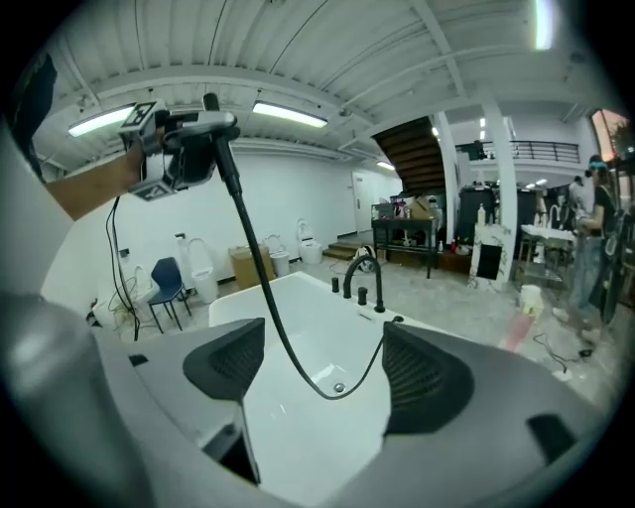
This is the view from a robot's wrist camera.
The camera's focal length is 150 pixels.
1. which is nearer, point 428,157 or point 301,390
Reply in plain English.
Closer: point 301,390
2. which is nearer, point 314,192 or point 356,272
Reply in plain English.
Closer: point 356,272
3. Report the depth value at point 277,241. Reply in plain English.
I'd say 9.5 feet.
4. From this vantage point, how far off is point 262,220? Reply in plain English.
Estimated at 9.4 feet.
